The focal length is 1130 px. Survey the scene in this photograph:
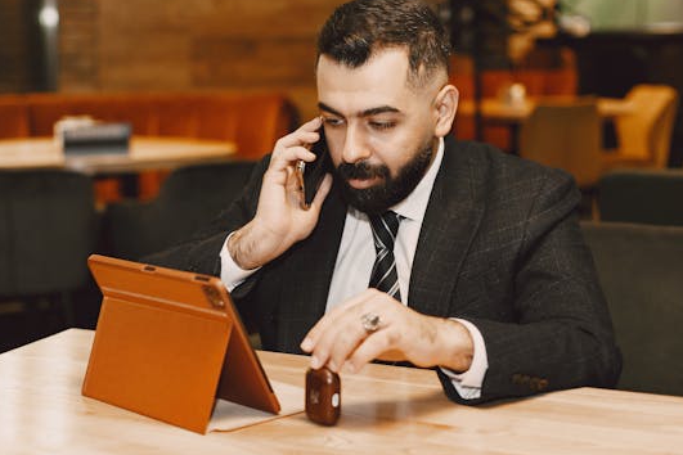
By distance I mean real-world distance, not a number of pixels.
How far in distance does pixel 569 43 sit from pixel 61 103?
258 inches

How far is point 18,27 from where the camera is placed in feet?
26.2

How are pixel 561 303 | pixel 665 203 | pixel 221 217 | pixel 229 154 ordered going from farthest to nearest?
1. pixel 229 154
2. pixel 665 203
3. pixel 221 217
4. pixel 561 303

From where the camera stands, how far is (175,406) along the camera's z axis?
1460 mm

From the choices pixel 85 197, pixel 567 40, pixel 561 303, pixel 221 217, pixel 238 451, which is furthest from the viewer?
pixel 567 40

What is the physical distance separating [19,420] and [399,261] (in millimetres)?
819

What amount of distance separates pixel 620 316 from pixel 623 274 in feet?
0.30

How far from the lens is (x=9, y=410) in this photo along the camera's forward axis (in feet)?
5.01

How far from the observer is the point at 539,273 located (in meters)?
1.87

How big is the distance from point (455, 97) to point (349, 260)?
0.36 meters

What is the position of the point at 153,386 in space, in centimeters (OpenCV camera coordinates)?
(-25, 21, 150)

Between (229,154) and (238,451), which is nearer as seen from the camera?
(238,451)

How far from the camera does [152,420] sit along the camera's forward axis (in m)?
1.48

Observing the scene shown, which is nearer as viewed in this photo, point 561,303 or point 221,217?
point 561,303

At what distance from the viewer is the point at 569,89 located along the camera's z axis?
10646 mm

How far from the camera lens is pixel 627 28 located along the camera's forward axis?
1281cm

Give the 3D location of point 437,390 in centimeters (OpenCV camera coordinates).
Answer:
(14, 23, 161)

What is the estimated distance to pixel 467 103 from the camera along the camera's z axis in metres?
8.67

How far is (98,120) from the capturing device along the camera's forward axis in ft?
22.7

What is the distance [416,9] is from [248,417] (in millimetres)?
807

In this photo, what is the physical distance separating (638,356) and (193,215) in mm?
2246

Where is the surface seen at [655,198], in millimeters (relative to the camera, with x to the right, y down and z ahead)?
(866, -80, 3136)

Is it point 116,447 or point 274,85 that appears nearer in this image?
point 116,447
